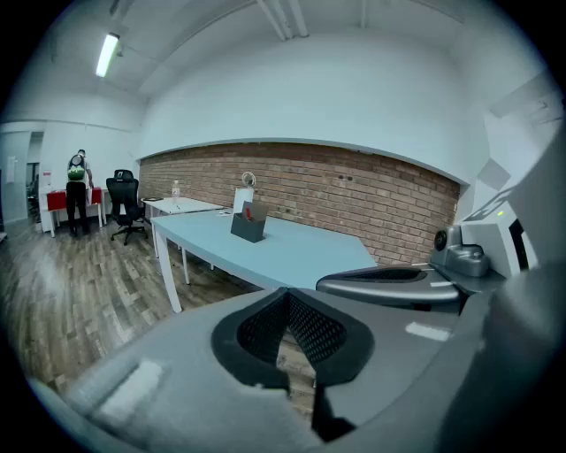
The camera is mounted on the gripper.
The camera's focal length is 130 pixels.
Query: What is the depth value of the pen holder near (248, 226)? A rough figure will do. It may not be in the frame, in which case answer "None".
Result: 56 cm or so.
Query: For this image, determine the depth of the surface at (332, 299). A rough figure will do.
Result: The depth is 8 cm.
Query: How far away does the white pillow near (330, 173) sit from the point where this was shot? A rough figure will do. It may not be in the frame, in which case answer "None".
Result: None
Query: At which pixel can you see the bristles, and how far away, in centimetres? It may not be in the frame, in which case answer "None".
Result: None
